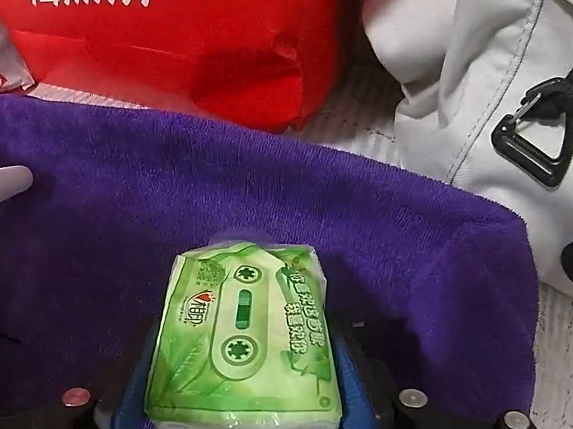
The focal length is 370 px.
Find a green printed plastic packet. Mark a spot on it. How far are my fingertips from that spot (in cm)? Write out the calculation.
Where the fingertips would meet: pixel (247, 334), depth: about 12.9 cm
Green printed plastic packet: pixel (241, 369), depth: about 9.5 cm
Forward = object depth - fingertip depth = 9.5 - 12.9 = -3.4 cm
Right of the fingertips: about -0.2 cm
Down from the fingertips: about 0.1 cm
Total distance = sqrt(forward^2 + right^2 + down^2) = sqrt((-3.4)^2 + (-0.2)^2 + 0.1^2) = 3.4 cm
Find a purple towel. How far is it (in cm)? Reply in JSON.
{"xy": [424, 261], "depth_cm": 13.2}
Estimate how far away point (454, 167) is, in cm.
13.3
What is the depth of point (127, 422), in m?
0.072
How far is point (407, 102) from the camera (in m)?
0.164
